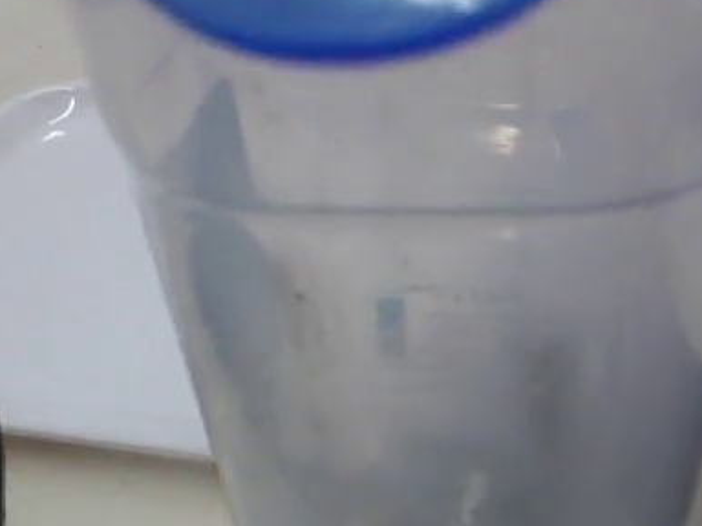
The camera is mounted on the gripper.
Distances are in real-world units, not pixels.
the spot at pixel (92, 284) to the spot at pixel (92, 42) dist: 204 millimetres
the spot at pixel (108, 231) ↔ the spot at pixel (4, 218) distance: 43 millimetres
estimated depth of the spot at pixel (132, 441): 230 millimetres
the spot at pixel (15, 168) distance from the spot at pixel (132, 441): 168 millimetres
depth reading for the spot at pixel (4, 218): 327 millimetres
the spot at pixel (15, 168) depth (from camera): 357 millimetres
